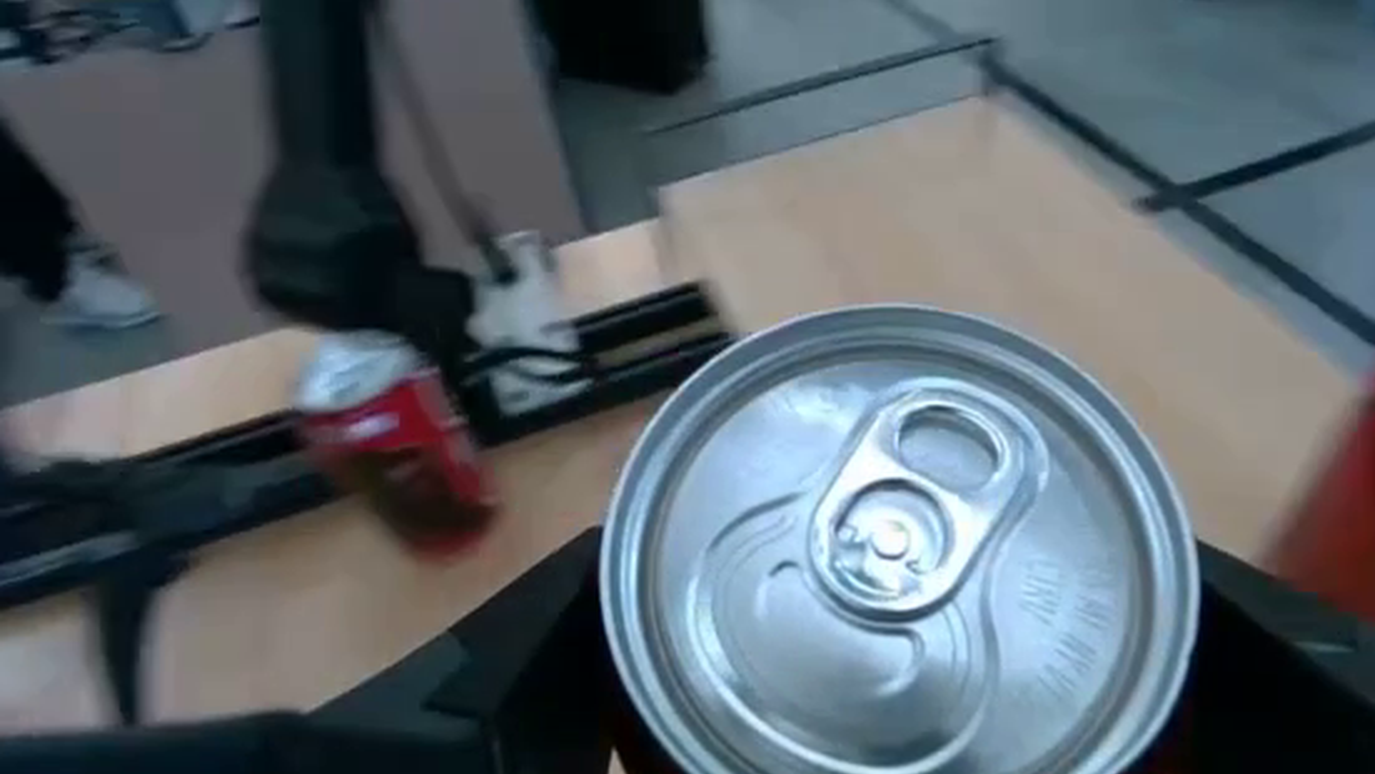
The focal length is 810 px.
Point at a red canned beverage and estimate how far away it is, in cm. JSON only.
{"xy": [385, 430], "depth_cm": 38.9}
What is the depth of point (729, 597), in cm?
8.1
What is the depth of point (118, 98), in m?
1.449
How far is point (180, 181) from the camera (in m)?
1.564
